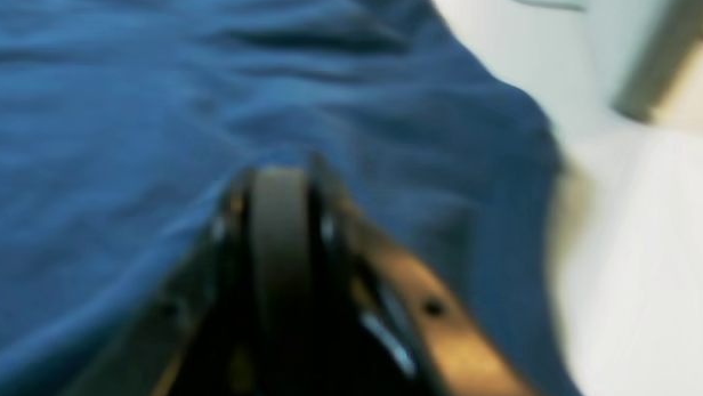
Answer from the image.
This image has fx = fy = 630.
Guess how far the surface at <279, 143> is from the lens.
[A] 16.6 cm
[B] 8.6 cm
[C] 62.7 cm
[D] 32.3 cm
[D]
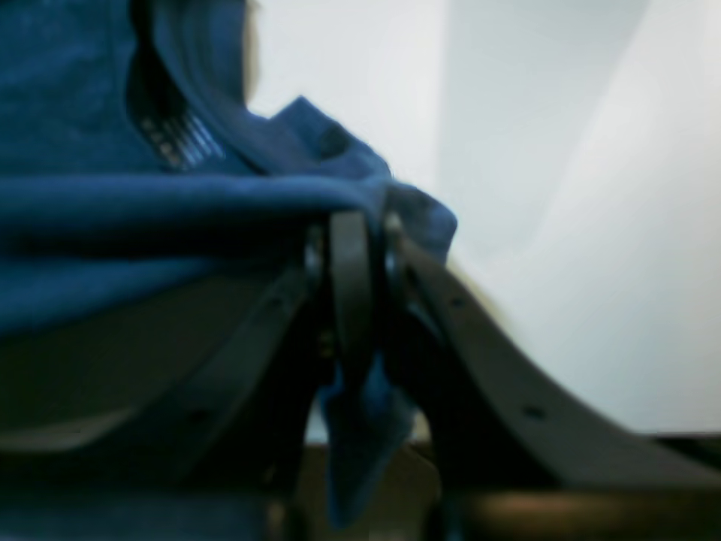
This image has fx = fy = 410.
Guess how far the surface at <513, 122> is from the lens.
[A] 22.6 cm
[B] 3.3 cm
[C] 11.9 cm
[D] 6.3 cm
[A]
